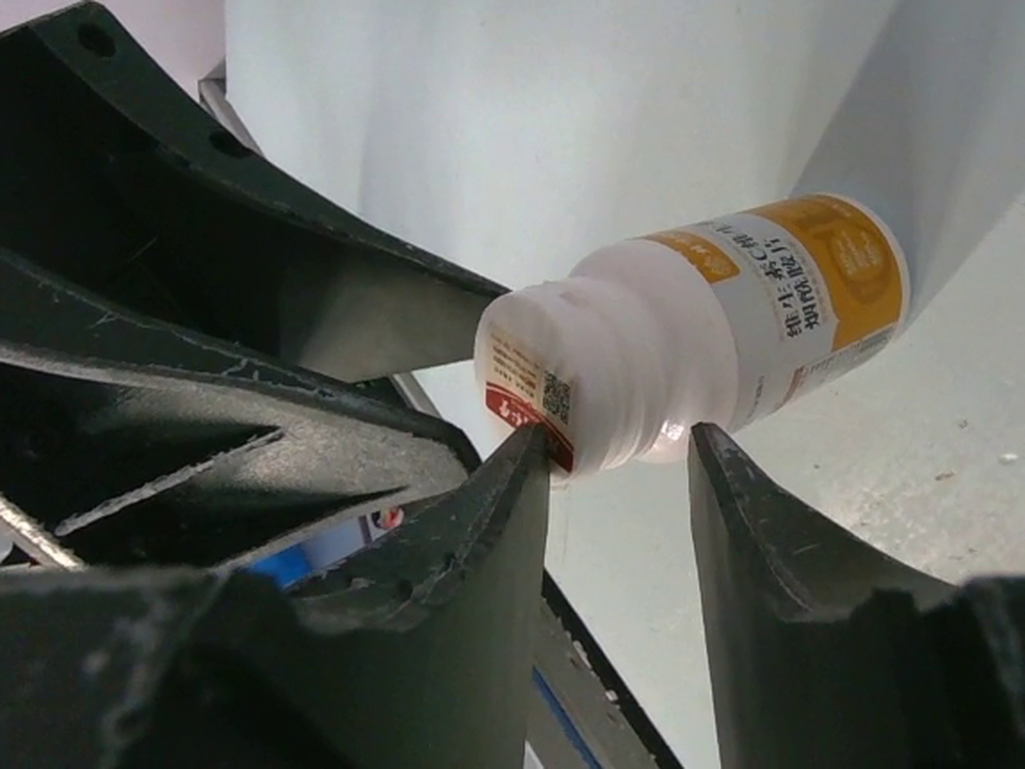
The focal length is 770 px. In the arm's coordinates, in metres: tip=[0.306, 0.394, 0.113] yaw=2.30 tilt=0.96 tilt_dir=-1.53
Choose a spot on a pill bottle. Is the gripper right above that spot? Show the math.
Pill bottle: at (725, 310)
Where the gripper would land: (621, 433)
Gap right in the image ≈ 0.004 m
Gap up in the image ≈ 0.021 m
Image right, in the arm's axes = (cos(yaw), sin(yaw)) = (cos(2.30), sin(2.30)) = (-0.666, 0.746)
Image up, in the arm's axes = (-sin(yaw), cos(yaw)) = (-0.746, -0.666)
Move = gap right × image right + gap up × image up = 0.004 × (-0.666, 0.746) + 0.021 × (-0.746, -0.666) = (-0.018, -0.011) m
New position = tip + move = (0.306, 0.394) + (-0.018, -0.011) = (0.288, 0.383) m
Length of the move = √((-0.018)² + (-0.011)²) = 0.021 m
Lined up (within 0.02 m)? 0.021 ≥ 0.02, so no
